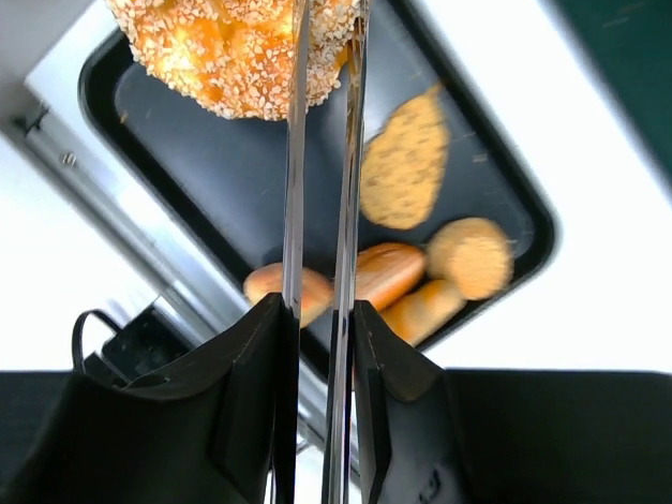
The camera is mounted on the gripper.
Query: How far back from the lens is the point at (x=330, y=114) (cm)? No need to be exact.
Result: About 33 centimeters
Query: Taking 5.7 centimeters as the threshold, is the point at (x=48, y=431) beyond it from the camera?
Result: No
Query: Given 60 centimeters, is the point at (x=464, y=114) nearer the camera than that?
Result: Yes
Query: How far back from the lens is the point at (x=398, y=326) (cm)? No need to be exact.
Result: About 32 centimeters
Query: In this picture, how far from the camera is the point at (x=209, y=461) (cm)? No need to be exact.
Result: About 7 centimeters
